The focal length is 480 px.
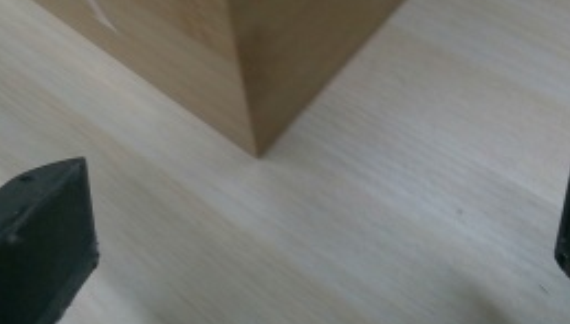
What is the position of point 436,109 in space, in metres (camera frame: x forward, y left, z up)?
(0.137, -0.044, 0.015)

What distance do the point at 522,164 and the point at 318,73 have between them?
0.060 metres

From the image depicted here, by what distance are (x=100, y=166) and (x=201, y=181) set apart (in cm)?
3.0

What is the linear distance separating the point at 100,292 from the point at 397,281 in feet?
0.236

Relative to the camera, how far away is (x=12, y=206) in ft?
0.223

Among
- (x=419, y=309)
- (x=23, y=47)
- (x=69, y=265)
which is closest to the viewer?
(x=69, y=265)

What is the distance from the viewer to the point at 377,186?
5.00 inches

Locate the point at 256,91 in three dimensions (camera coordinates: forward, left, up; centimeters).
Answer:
(10.8, 0.6, 1.6)

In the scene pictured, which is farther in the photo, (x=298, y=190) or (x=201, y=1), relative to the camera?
(x=298, y=190)

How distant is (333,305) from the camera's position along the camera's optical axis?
0.114 metres

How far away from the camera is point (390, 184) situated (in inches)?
5.01

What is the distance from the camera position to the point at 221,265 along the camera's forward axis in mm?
119

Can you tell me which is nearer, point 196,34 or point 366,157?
point 196,34

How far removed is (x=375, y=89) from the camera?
0.141 m

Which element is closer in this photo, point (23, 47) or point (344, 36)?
point (344, 36)

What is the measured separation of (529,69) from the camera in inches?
5.60

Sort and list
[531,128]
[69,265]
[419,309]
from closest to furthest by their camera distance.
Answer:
[69,265], [419,309], [531,128]

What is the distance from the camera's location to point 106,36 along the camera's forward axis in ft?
0.455

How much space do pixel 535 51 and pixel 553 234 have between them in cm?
5.9

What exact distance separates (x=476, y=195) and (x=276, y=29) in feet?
0.223

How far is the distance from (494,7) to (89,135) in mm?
133

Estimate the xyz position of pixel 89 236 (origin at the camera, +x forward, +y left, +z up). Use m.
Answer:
(0.084, 0.034, -0.013)

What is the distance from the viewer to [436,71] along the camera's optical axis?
0.471 ft
